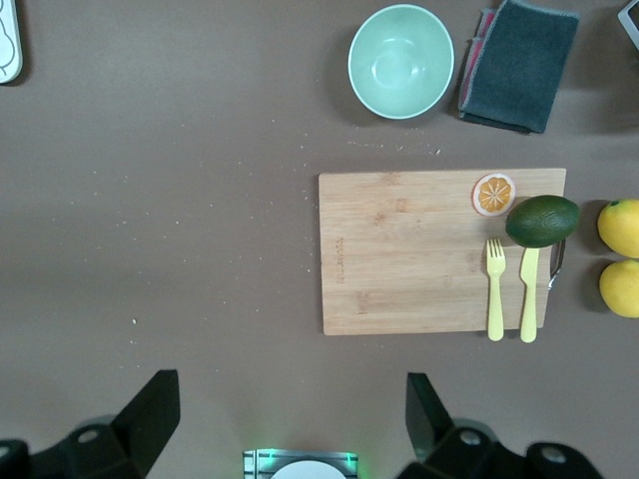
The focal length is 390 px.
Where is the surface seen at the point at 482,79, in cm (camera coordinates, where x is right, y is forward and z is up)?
(19.8, 47.1, 19.9)

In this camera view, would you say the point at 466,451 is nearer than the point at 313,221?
Yes

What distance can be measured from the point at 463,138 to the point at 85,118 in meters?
0.50

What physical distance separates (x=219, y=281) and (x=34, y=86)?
347mm

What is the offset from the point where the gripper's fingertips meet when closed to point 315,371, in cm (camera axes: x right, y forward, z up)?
(0.0, 44.5, -14.7)

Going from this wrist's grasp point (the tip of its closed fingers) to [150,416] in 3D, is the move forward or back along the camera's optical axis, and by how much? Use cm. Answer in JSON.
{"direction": "back", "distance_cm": 4.0}

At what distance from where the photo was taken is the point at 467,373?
0.61 m

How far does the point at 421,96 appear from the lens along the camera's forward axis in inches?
18.32

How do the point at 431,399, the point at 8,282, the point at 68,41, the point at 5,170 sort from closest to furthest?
the point at 431,399
the point at 68,41
the point at 5,170
the point at 8,282

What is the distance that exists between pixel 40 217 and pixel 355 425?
57.5cm

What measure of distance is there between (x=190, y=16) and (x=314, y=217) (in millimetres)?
293

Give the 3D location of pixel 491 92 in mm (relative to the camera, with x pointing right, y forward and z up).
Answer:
(210, 473, 184)

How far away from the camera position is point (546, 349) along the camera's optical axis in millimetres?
599

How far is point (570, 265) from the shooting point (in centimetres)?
55.9

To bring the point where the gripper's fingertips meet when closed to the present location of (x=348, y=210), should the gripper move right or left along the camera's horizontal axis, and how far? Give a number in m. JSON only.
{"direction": "right", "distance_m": 0.047}

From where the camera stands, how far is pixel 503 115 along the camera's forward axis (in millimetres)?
480

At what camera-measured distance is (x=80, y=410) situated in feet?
2.06

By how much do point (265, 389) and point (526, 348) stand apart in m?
0.42

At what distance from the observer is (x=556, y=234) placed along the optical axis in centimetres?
46.8

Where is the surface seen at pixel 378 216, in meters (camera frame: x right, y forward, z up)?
(0.077, 0.523, 0.034)

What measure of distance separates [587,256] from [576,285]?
0.05 m

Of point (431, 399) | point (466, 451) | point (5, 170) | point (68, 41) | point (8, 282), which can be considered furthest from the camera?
point (8, 282)

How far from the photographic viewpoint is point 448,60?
1.450ft

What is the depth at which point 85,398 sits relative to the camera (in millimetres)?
622

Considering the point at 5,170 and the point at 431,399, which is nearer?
the point at 431,399

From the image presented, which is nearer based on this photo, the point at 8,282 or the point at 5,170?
the point at 5,170

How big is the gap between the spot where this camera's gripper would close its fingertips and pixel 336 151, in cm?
39.5
